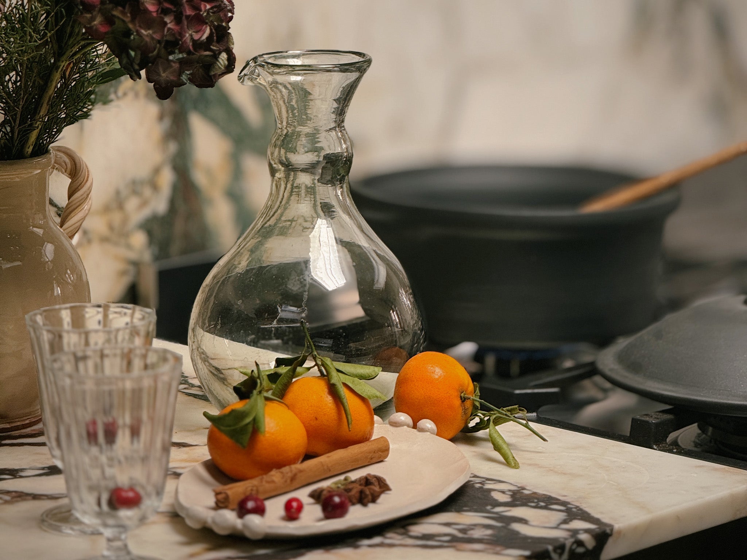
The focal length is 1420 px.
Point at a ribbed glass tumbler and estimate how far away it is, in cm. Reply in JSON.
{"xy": [78, 337], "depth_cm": 80.3}
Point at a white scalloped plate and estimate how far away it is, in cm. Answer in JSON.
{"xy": [402, 472], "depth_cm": 85.7}
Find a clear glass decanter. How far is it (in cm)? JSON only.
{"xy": [305, 245], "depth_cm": 95.7}
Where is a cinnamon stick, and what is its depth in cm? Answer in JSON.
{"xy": [302, 473], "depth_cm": 82.6}
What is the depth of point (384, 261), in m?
0.979
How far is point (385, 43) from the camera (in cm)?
166.8
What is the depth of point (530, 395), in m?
1.156
